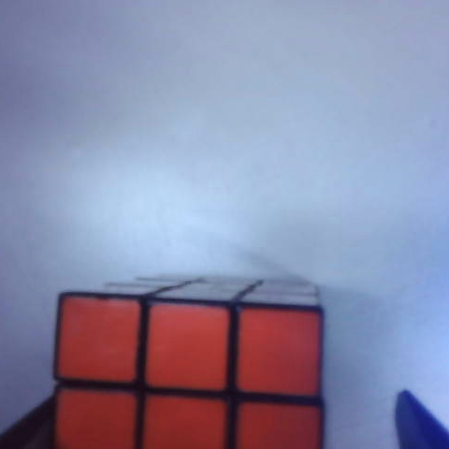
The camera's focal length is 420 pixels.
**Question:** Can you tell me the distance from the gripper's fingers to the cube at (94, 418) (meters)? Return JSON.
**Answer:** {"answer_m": 0.028}

